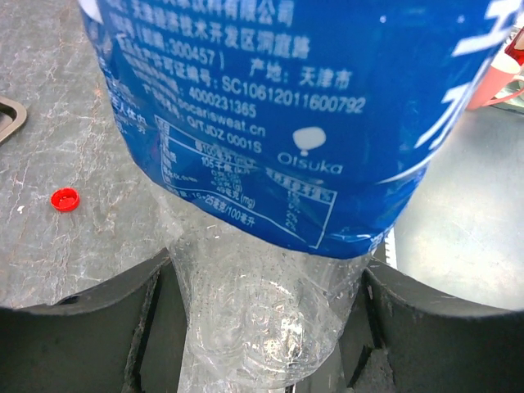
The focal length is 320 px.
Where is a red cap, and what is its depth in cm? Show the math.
Pixel: (66, 198)
Endpoints: (51, 199), (79, 199)
Apparent span = 79 − 51 = 28 px
Actual span ≈ 3.3 cm
Distance = focal length × actual span / apparent span = 320 × 3.3 / 28 = 37.7 cm
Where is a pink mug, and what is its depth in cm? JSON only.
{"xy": [504, 69], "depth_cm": 62.2}
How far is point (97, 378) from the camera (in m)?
0.07
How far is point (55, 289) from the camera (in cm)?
34.1
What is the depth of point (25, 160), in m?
0.42
